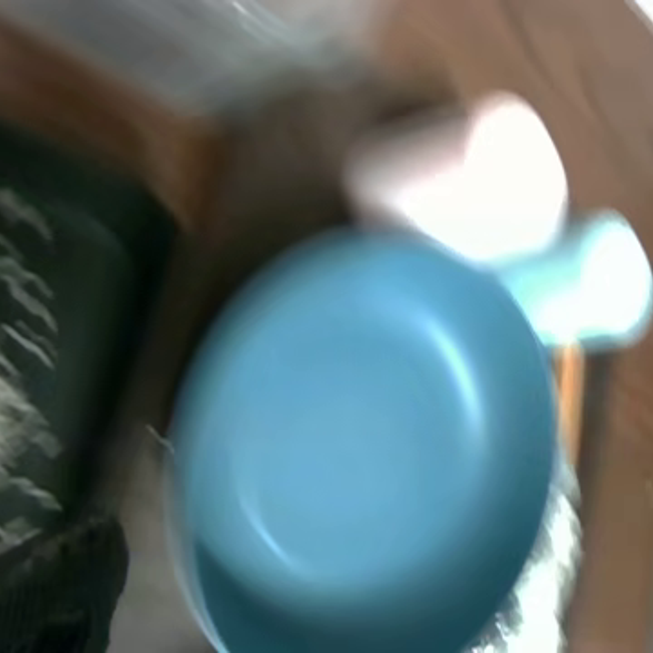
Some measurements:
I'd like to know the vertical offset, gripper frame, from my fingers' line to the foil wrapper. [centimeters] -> down by 26
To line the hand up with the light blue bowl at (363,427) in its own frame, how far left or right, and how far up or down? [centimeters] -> left by 2 and down by 10
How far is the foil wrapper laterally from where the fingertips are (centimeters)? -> right by 8
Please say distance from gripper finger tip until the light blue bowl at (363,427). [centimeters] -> 20
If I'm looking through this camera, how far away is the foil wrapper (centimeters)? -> 38
